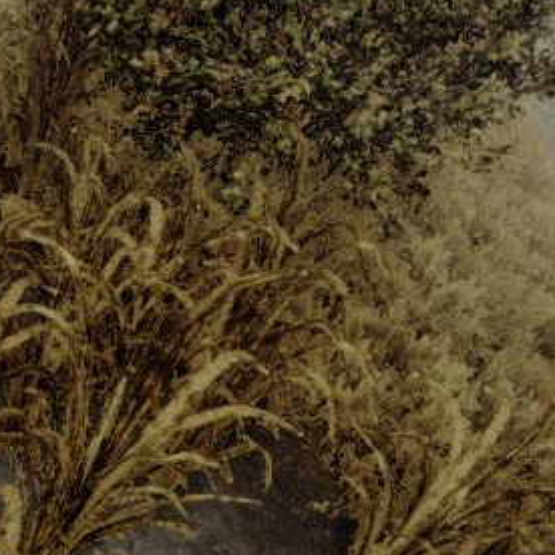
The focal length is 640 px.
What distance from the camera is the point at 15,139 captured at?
4146mm

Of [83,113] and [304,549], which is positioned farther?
[83,113]

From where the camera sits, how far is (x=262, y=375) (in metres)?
2.77

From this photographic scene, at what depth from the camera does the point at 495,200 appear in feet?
23.2

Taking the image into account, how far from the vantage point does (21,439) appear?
300 centimetres

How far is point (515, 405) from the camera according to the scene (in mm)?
5070

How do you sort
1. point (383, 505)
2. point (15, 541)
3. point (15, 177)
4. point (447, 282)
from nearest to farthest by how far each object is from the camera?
point (15, 541)
point (383, 505)
point (15, 177)
point (447, 282)

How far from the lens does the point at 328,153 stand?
14.1ft

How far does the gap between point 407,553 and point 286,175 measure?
11.5ft

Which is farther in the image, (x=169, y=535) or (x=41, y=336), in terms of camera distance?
(x=169, y=535)

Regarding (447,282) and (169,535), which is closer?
(169,535)

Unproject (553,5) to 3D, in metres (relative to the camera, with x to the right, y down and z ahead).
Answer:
(1.77, -1.77, 4.29)

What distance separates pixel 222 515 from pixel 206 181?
2.87 meters

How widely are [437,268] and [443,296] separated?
40cm

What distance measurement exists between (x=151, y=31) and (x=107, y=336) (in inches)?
74.8

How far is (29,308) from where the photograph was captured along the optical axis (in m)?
2.12

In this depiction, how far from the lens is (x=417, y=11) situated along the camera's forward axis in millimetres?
4147

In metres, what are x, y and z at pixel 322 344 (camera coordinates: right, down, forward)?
(0.17, 0.26, 2.53)

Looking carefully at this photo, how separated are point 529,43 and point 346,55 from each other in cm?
128

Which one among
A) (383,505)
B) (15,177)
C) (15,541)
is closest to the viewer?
(15,541)

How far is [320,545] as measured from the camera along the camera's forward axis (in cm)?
370

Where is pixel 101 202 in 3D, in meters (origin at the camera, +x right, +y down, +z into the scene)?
(-0.91, -0.38, 3.22)

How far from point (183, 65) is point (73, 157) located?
4.28ft
